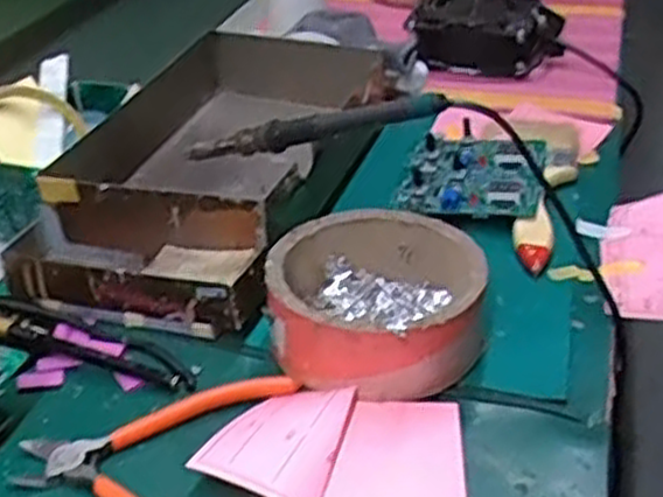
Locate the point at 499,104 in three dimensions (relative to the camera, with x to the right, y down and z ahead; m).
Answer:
(0.149, -0.129, 0.792)

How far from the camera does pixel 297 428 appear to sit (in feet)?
1.448

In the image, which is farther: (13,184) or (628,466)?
(628,466)

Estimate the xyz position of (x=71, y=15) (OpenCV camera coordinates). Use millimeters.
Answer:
(-346, -310, 1170)

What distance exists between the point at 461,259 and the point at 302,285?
0.100m

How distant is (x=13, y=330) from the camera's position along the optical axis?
0.517 meters

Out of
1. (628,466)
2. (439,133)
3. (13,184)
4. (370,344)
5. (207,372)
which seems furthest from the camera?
(628,466)

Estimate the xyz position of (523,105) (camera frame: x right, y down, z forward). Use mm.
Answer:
(165, -123, 762)

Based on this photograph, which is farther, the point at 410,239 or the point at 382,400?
the point at 410,239

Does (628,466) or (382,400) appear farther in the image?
(628,466)

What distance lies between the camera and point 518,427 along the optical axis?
18.27 inches

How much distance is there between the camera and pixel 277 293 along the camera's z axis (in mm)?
479

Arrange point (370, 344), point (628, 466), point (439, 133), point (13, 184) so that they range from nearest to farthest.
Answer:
point (370, 344)
point (13, 184)
point (439, 133)
point (628, 466)

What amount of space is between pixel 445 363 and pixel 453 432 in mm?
37

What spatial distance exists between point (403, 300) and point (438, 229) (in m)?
0.049

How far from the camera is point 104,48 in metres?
1.085

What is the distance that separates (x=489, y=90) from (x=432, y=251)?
0.318m

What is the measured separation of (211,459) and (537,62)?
0.556 meters

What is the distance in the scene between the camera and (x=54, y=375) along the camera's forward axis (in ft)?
1.653

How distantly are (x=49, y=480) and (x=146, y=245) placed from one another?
6.75 inches

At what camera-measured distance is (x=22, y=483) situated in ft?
1.439

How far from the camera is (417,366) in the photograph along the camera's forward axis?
18.21 inches

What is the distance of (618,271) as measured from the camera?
567mm
